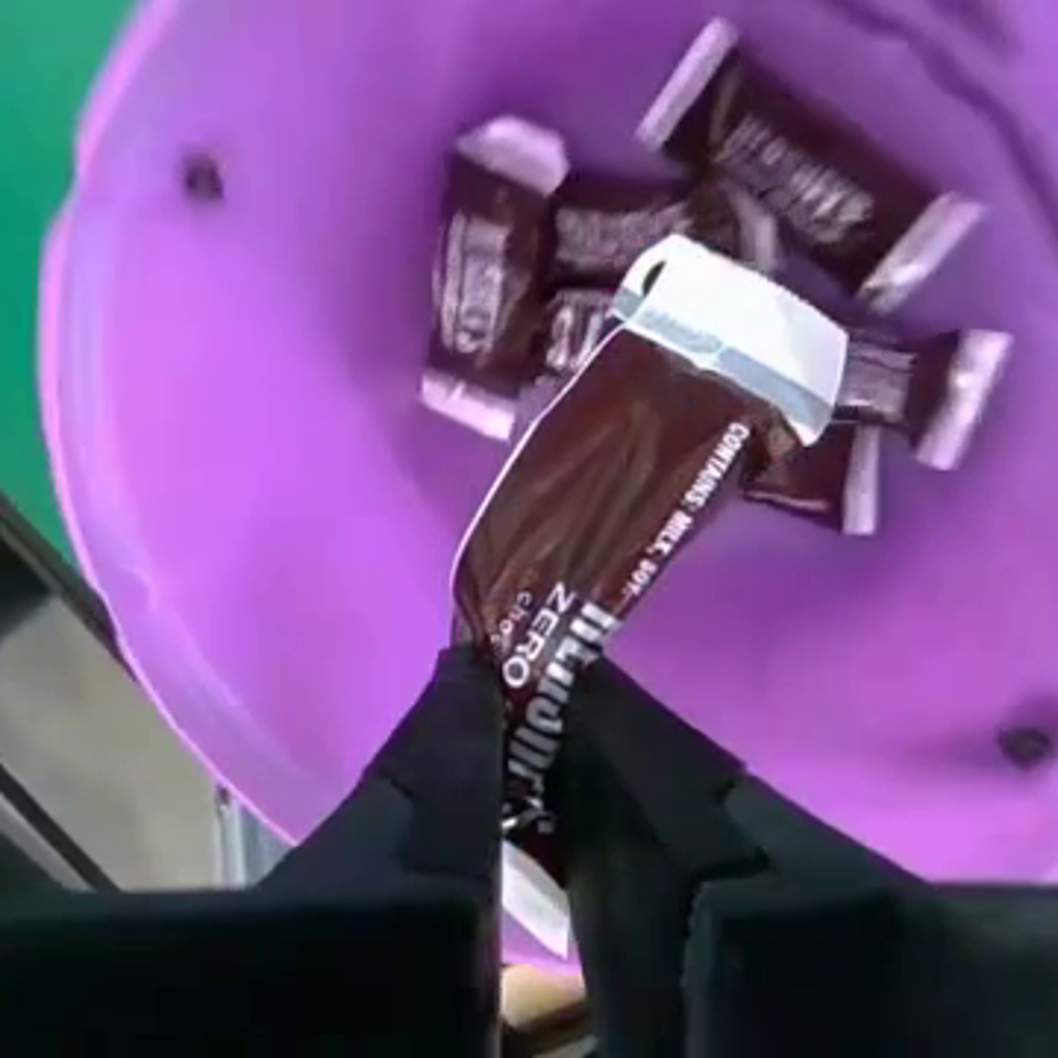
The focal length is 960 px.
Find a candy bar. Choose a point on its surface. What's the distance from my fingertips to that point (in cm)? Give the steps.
Where the fingertips would meet: pixel (548, 693), depth ≈ 10.9 cm
Candy bar: pixel (506, 160), depth ≈ 18.7 cm
Ahead = object depth − fingertip depth = 18.7 − 10.9 = 7.8 cm
Right of the fingertips ≈ -0.1 cm
Down from the fingertips ≈ -9.1 cm
Total distance = √(ahead² + right² + down²) = √(7.8² + (-0.1)² + (-9.1)²) = 12.0 cm
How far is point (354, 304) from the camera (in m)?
0.196
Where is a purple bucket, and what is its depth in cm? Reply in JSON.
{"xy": [207, 436], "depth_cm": 17.7}
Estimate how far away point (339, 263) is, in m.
0.188
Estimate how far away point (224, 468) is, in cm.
18.1
